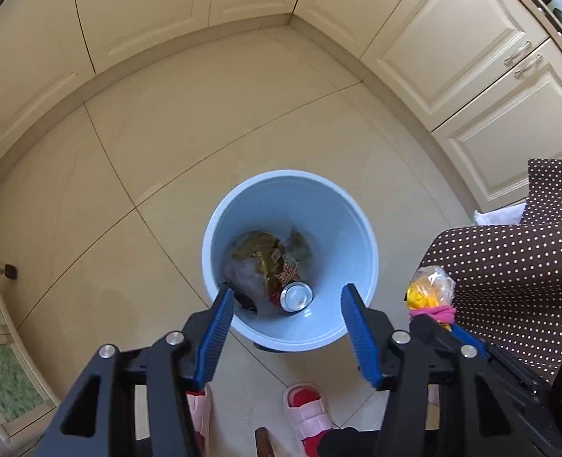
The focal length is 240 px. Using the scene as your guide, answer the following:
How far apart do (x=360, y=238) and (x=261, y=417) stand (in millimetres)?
481

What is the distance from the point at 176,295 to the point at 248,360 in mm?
217

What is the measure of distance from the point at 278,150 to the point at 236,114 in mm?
167

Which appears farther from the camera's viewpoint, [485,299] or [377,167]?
[377,167]

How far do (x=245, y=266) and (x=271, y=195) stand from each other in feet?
0.58

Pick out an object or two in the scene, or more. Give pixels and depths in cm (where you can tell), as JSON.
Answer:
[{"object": "can", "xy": [297, 297], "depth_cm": 43.7}, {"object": "tiled floor", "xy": [166, 144], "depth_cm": 56.3}, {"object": "bag", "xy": [430, 289], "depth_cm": 14.1}, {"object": "pink slipper", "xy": [308, 411], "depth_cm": 43.1}, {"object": "blue bin", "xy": [290, 187], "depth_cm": 35.8}, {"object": "dotted cloth", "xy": [520, 258]}]

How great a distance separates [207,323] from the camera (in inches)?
3.55

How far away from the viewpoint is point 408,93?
0.72m

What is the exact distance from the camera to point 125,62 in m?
0.53

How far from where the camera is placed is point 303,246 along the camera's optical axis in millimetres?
510

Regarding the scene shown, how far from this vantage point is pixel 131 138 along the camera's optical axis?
1.776 feet

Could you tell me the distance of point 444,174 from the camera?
2.672 ft

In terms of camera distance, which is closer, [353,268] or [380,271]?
[353,268]

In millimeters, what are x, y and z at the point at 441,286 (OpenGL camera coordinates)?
(111, -40, -139)

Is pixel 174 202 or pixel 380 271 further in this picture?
pixel 380 271

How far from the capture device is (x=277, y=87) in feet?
2.33

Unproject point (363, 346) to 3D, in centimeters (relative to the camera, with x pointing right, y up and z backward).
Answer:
(3.2, -4.6, -8.2)

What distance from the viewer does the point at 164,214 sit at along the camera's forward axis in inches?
20.52
